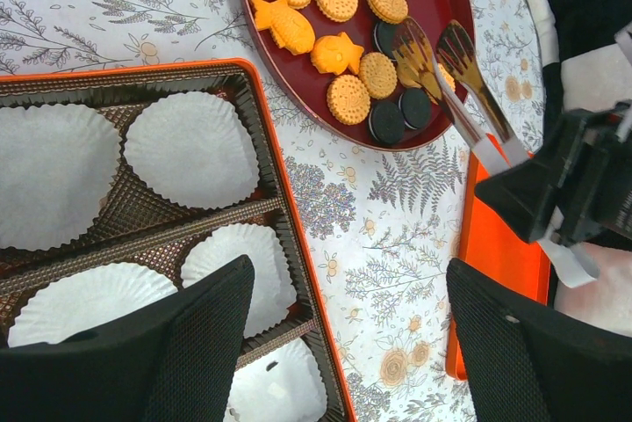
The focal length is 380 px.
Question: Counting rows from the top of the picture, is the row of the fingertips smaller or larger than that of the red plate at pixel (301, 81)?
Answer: larger

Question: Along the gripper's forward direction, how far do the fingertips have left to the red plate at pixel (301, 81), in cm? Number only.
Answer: 24.2

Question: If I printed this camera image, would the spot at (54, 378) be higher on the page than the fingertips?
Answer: no

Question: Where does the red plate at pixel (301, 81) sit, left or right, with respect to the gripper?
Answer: left

